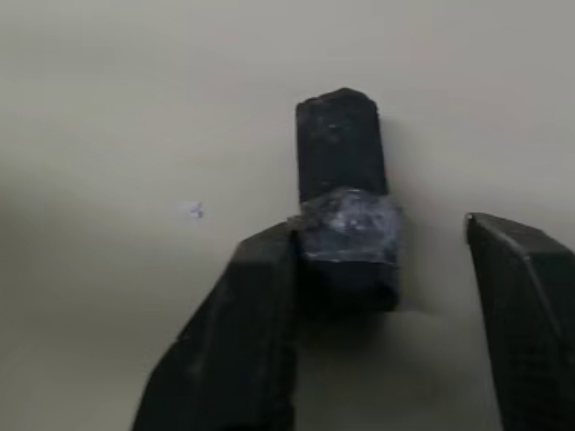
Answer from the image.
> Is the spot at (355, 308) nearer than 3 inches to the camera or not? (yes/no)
No.
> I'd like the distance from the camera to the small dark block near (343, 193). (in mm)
Depth: 95 millimeters.
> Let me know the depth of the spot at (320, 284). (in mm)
It's roughly 90 millimeters from the lens.
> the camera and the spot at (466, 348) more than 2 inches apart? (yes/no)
Yes.
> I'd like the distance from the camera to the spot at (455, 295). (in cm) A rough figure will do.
The spot at (455, 295) sits about 10 centimeters away.
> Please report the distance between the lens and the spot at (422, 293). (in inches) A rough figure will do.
Depth: 4 inches.
